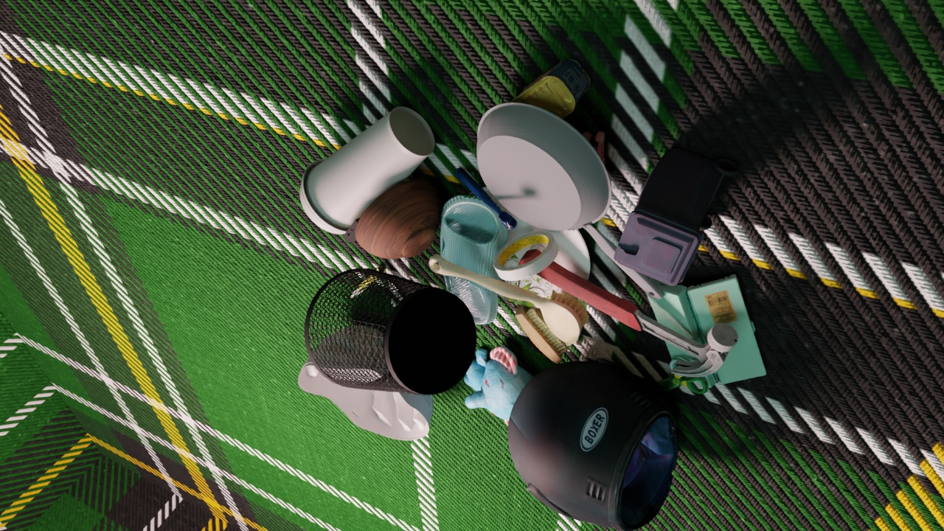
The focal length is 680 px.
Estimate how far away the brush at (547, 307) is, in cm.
99.3
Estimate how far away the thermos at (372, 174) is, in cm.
103.2
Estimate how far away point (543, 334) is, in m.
1.106
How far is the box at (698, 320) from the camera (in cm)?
97.3
